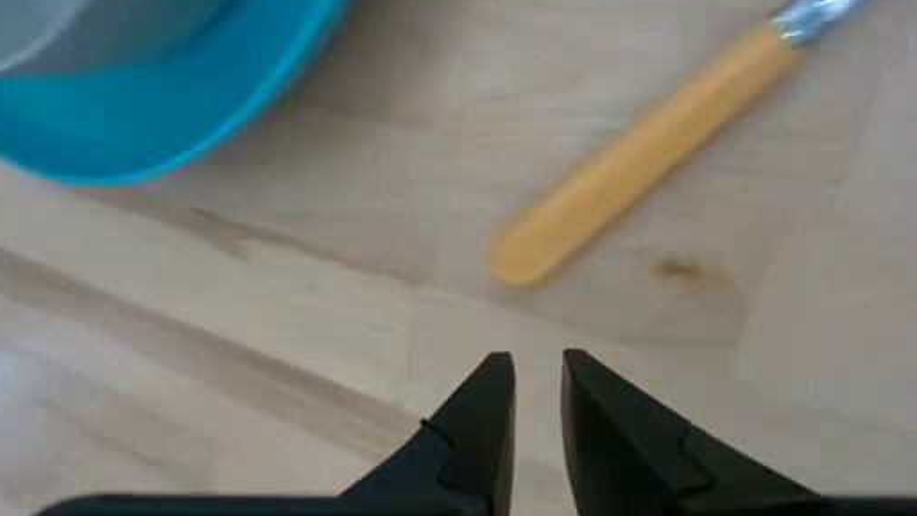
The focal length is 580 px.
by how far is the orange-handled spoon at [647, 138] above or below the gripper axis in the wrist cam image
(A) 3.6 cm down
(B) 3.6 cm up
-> B
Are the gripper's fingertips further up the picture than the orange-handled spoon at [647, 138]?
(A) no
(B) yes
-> A
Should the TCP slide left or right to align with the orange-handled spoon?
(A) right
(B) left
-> A
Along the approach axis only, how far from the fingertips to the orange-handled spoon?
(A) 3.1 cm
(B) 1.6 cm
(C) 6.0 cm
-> C
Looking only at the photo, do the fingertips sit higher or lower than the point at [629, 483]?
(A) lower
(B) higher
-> B
